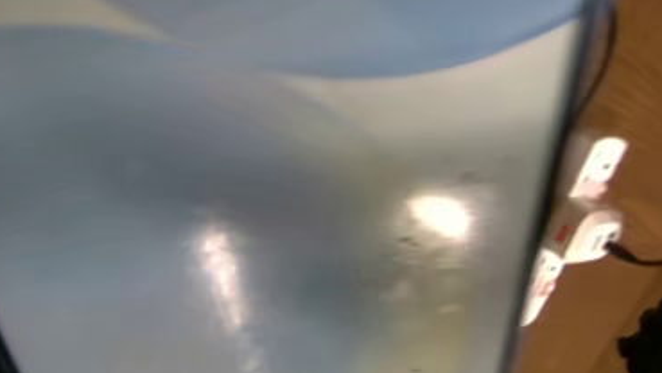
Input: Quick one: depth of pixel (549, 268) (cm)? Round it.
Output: 54 centimeters
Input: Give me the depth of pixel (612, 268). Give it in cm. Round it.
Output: 71 centimeters
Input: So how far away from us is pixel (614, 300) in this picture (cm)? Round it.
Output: 77 centimeters
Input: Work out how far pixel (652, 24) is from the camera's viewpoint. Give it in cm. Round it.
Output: 48 centimeters
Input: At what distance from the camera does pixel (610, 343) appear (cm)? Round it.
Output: 85 centimeters
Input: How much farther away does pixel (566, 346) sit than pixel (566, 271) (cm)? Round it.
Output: 12 centimeters
